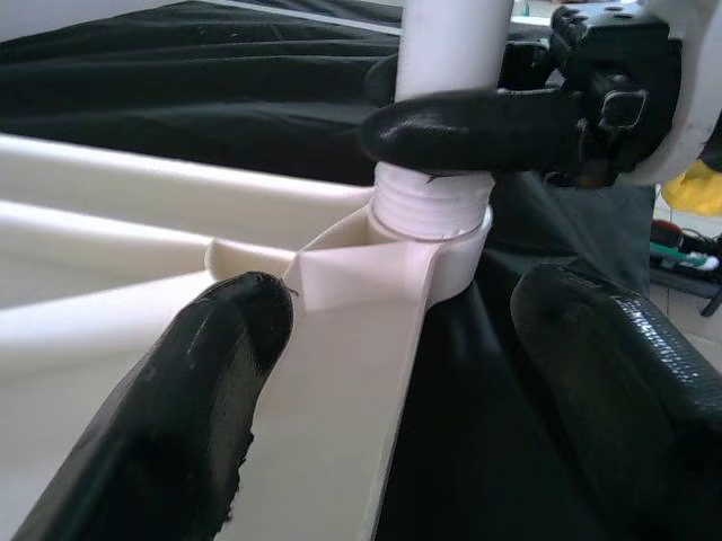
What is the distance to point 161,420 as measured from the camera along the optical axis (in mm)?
57

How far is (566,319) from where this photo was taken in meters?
0.08

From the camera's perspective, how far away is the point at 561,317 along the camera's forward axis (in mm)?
80

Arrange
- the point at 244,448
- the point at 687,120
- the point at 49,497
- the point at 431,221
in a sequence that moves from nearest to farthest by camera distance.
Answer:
1. the point at 49,497
2. the point at 244,448
3. the point at 687,120
4. the point at 431,221

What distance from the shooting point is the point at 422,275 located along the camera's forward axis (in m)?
0.20

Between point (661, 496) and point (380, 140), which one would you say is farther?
point (380, 140)

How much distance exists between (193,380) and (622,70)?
0.15 m

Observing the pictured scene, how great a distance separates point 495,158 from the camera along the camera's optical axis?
158 mm

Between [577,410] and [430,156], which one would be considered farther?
[430,156]

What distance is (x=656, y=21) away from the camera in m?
0.14

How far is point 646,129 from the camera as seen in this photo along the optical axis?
0.15 metres

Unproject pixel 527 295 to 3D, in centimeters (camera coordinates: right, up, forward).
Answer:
(3.3, -0.5, 9.2)

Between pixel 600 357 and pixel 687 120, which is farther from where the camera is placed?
pixel 687 120

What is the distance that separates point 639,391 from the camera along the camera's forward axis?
6.2 centimetres

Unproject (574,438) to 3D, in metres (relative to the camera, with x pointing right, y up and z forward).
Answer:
(0.034, -0.027, 0.074)

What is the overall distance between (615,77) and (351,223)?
0.12 metres

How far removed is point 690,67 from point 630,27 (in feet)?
0.07

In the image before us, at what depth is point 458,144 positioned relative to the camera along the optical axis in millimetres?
155

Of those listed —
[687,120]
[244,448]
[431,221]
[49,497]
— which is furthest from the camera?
[431,221]

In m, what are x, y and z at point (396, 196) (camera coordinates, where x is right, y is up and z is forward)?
(0.015, 0.032, 0.195)

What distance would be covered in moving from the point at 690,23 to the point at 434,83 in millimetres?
78

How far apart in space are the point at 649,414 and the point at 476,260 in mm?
167
